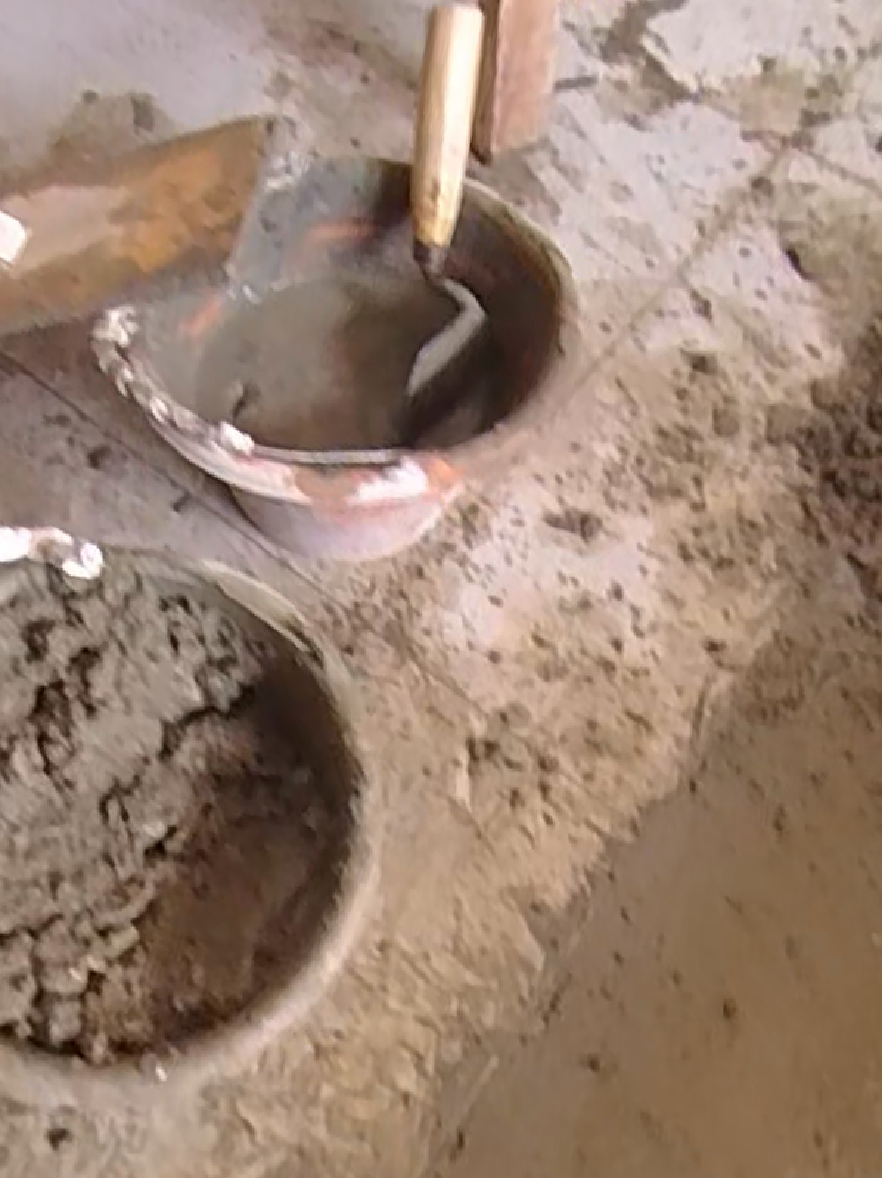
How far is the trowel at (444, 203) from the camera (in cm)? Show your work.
Opposite edges: (454, 2), (444, 375)
True size ≈ 22.3 cm
Size in pixels = sqrt((454 - 444)^2 + (375 - 2)^2) = 373 px
Focal length ≈ 1030 px
Distance from the camera = focal length * true size / size in pixels = 1030 * 22.3 / 373 = 61.6 cm
